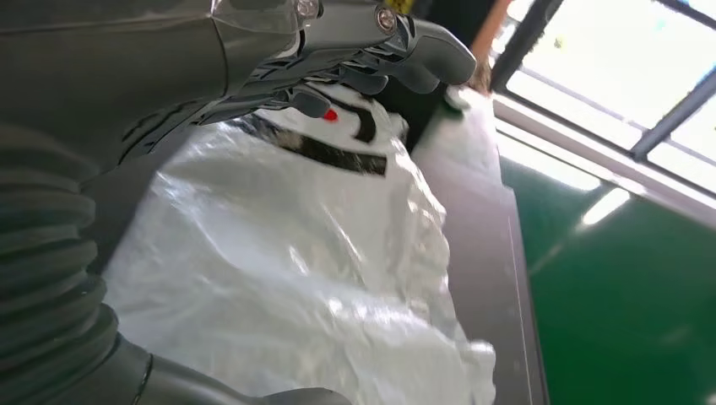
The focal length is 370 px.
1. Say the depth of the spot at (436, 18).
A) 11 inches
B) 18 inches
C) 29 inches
A
